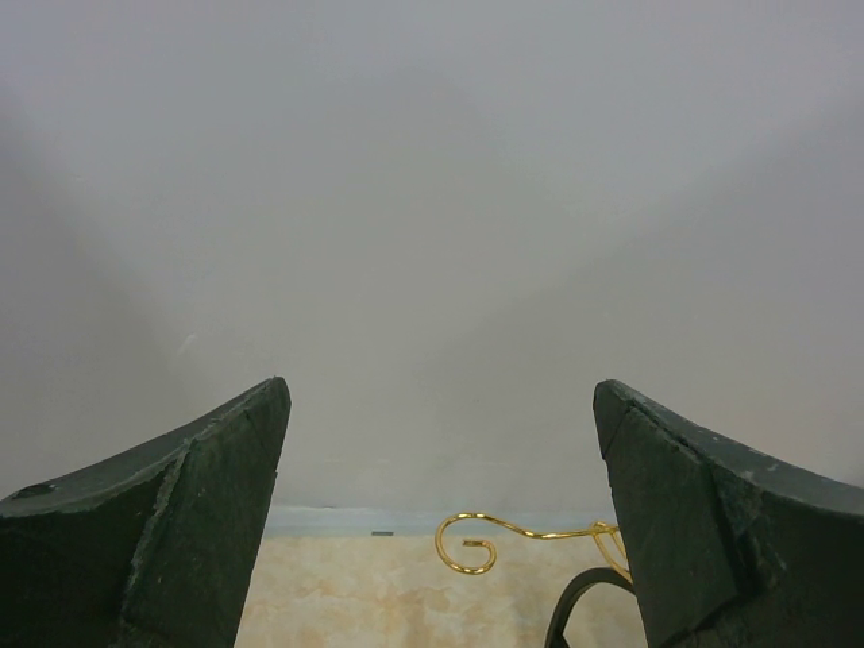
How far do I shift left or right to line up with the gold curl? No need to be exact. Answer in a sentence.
Taken left-right from the claw, the gold curl is located 12 centimetres right.
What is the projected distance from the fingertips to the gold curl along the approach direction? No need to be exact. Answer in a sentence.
Depth-wise, along the approach, the gold curl lies in front of the fingers by 6 centimetres.
